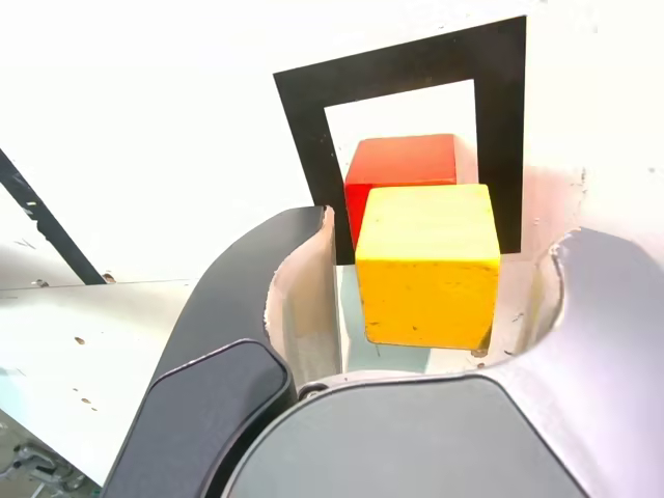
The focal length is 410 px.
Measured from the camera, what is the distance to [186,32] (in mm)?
166

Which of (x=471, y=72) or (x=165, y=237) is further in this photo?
(x=165, y=237)

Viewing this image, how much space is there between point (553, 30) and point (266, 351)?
0.148 metres

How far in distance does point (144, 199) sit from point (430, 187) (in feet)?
0.547

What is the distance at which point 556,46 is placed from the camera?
14.3cm

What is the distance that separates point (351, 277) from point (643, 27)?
16.3 cm

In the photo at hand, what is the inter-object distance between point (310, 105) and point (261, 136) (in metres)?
0.029

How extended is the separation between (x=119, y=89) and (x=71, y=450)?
0.541 meters

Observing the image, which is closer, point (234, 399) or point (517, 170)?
point (234, 399)

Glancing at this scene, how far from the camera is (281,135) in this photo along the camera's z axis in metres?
0.187

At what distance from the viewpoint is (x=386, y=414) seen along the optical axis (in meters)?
0.056

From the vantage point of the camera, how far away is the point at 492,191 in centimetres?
18.3

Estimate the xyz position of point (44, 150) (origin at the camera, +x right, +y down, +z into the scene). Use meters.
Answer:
(-0.157, -0.054, 0.221)

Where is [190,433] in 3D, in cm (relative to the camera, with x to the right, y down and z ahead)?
(-2.1, 2.8, 6.2)

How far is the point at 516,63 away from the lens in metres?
0.149

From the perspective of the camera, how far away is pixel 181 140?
19.9 cm

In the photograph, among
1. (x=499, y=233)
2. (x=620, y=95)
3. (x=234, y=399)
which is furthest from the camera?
(x=499, y=233)

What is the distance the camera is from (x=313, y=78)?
0.549ft

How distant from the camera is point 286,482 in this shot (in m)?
0.052

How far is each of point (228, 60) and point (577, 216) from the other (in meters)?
0.168

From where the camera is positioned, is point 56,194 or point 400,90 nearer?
point 400,90

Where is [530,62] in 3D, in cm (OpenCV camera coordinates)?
(7.4, -6.9, 14.8)

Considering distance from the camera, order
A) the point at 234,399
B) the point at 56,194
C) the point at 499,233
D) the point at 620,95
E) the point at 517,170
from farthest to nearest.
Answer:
the point at 56,194 → the point at 499,233 → the point at 517,170 → the point at 620,95 → the point at 234,399
